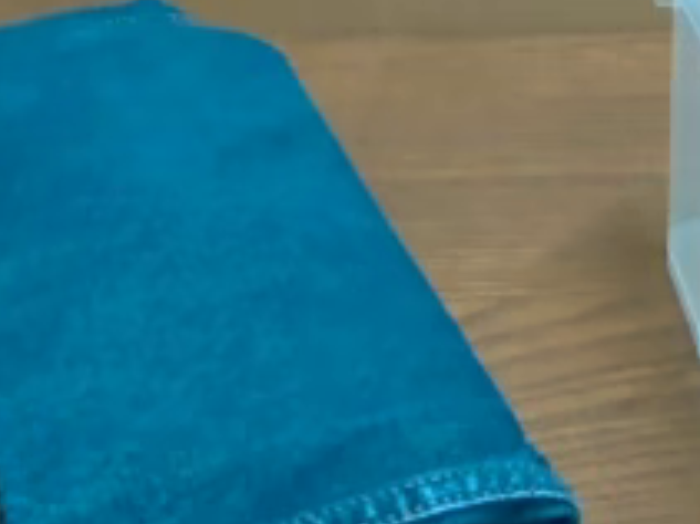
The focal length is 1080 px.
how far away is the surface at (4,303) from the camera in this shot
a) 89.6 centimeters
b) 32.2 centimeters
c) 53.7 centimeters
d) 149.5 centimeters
b) 32.2 centimeters
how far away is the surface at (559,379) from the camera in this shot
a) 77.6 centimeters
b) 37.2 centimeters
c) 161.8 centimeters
b) 37.2 centimeters
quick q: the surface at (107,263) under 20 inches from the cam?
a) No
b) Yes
b) Yes
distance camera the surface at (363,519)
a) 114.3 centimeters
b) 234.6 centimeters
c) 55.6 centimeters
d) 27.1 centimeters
d) 27.1 centimeters
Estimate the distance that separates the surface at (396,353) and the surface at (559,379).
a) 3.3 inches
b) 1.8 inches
a) 3.3 inches
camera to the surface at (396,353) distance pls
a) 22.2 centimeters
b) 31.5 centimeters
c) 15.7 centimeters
b) 31.5 centimeters
